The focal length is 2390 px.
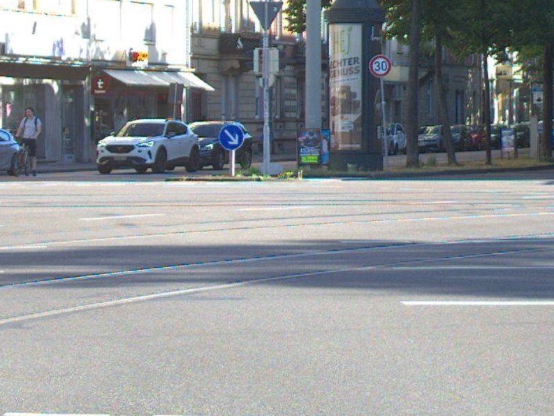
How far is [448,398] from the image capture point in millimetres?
11861

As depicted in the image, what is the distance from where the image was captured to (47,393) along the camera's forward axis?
1175cm

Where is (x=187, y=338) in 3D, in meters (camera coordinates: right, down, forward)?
(-0.54, 0.78, 14.47)

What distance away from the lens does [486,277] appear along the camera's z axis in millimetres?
19404

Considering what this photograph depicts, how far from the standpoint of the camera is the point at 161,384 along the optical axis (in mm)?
12200

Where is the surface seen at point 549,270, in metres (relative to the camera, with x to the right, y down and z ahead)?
(2.27, 0.51, 19.97)

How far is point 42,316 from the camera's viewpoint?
51.4ft

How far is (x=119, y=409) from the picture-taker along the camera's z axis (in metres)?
11.2

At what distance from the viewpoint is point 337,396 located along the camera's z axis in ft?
39.0

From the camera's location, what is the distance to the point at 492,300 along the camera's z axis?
17239mm

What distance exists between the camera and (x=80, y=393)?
11812 mm
